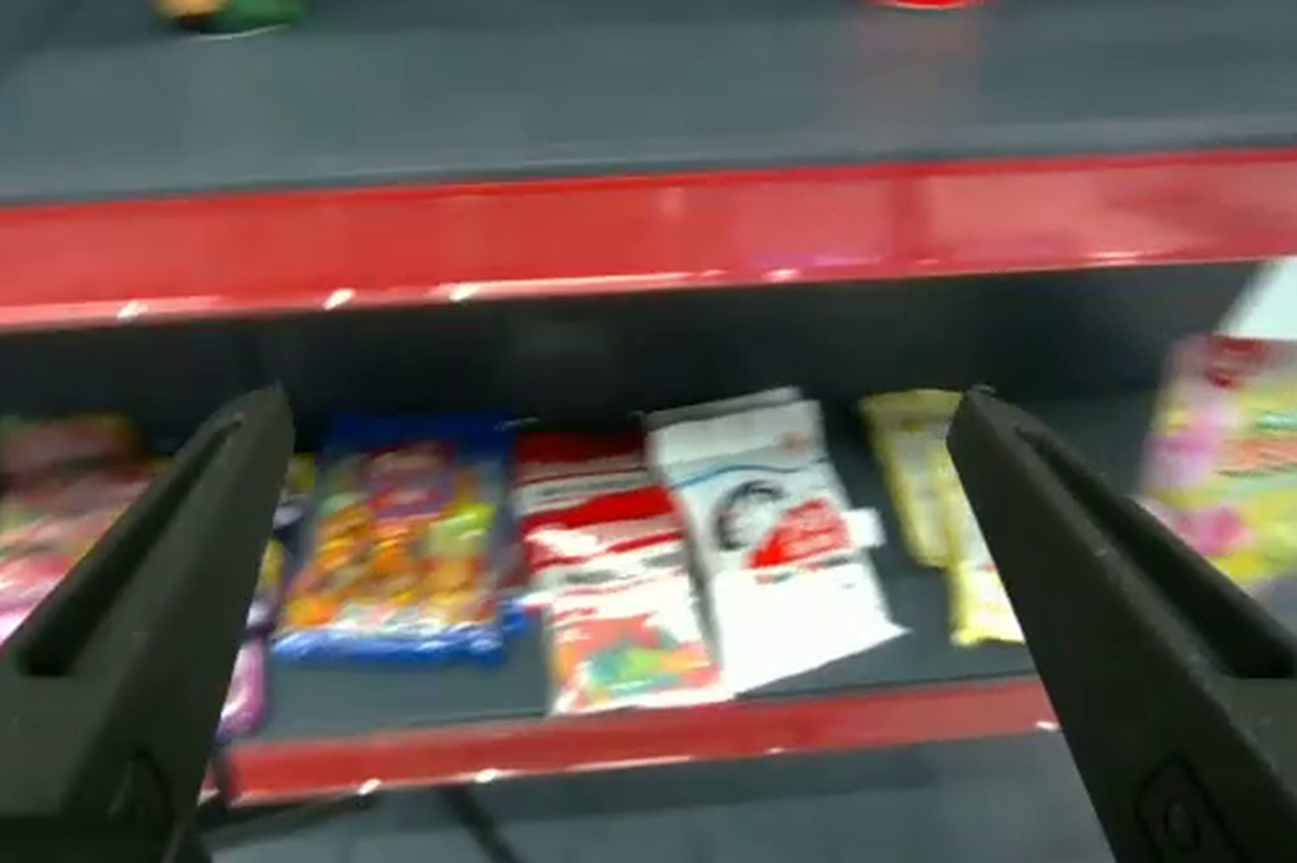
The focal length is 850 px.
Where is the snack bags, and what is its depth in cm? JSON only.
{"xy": [591, 562], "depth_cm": 63.7}
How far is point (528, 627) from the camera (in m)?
0.635
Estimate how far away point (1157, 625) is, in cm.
8.3
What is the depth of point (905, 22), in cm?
39.7
